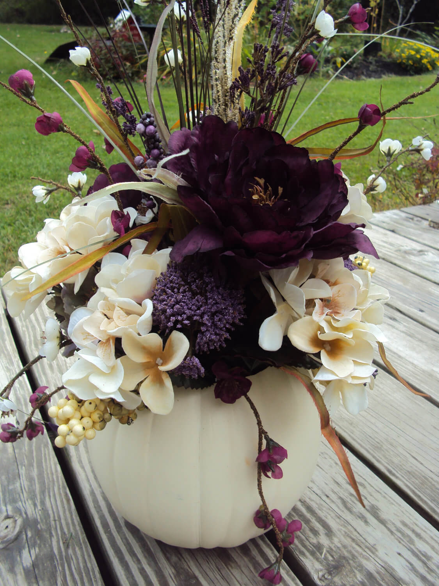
Is the purple berry cluster at (150, 139) nearer than 38 centimetres to the camera or not? (Y/N)
N
Distance, the dark purple peony flower at (259, 199) to the white pumpkin vase at (208, 462)? A rough figure will do. Reply in plain English.
It's about 23 centimetres.
Camera distance of the white berry cluster at (78, 420)? A rough figure will do. Reply in plain English.
Close to 56 centimetres.
How much more distant than the surface at (283, 2) is the surface at (371, 448)? A rough figure will do. Reply in plain English.
My estimate is 23 centimetres.
